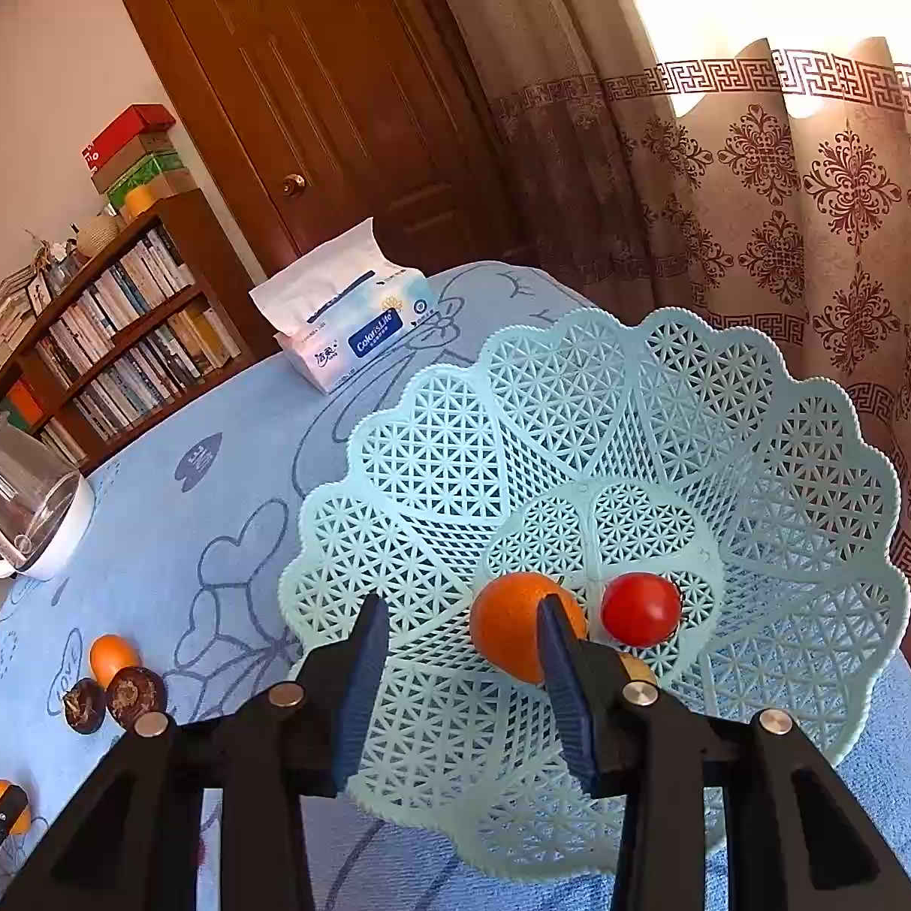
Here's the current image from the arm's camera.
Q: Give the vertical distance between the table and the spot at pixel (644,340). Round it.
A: 5 cm
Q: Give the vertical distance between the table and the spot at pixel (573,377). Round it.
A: 3 cm
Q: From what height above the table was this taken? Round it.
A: 16 cm
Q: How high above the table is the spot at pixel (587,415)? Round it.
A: 2 cm
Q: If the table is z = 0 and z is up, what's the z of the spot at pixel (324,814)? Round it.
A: 0 cm
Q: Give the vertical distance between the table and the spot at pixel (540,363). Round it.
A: 4 cm
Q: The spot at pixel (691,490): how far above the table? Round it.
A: 0 cm
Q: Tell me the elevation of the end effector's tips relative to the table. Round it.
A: 5 cm
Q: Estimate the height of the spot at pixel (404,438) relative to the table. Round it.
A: 4 cm
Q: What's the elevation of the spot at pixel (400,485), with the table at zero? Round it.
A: 3 cm
